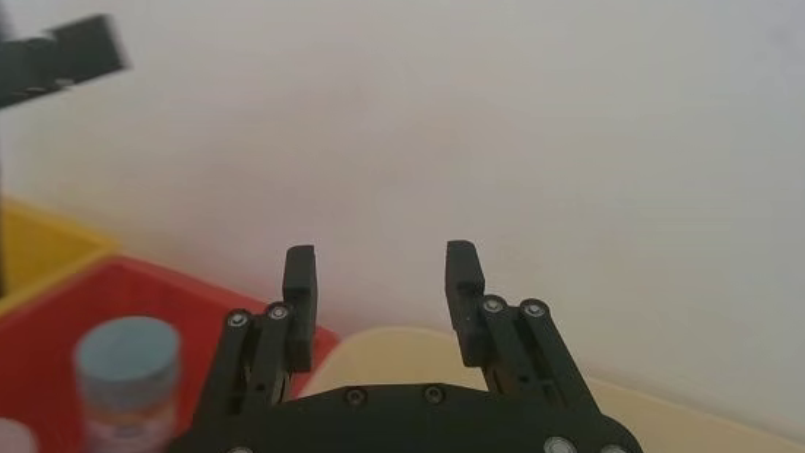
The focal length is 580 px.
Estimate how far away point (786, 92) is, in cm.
25.4
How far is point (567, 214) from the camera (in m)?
0.314
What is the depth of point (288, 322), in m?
0.146
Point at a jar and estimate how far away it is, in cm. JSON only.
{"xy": [127, 367], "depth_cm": 27.8}
